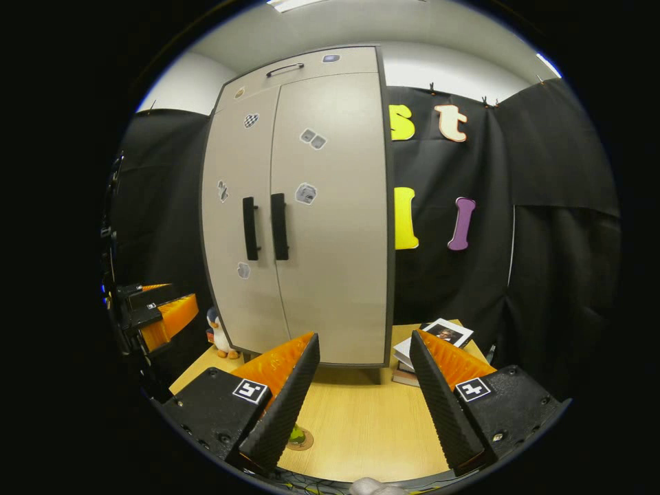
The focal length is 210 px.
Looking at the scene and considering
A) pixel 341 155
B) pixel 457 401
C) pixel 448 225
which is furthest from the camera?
pixel 448 225

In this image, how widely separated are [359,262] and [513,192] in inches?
39.09

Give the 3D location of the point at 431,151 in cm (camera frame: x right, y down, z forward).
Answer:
(46.3, -54.5, 81.0)

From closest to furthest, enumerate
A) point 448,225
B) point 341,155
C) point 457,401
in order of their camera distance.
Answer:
point 457,401, point 341,155, point 448,225

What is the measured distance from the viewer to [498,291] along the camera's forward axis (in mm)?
825

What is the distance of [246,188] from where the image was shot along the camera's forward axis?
1.388 feet

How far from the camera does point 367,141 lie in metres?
0.368

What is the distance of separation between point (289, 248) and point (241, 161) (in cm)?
26.8

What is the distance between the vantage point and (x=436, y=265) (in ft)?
2.985

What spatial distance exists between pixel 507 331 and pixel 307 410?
115.1cm

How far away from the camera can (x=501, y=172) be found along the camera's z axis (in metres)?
0.718

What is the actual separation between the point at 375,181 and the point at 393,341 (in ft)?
2.190

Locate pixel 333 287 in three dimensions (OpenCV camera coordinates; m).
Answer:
(0.006, 0.095, 0.437)

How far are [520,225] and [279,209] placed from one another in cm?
108.2

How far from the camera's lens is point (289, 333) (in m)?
0.481

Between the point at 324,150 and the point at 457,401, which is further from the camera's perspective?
the point at 324,150

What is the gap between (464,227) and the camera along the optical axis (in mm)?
849

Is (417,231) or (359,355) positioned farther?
(417,231)

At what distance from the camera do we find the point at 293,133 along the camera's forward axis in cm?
38.0

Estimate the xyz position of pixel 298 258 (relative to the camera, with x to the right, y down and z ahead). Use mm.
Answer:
(-67, 24, 434)

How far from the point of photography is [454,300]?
3.015 feet

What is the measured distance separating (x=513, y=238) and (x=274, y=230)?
111.9cm

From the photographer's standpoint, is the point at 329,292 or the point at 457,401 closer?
the point at 457,401
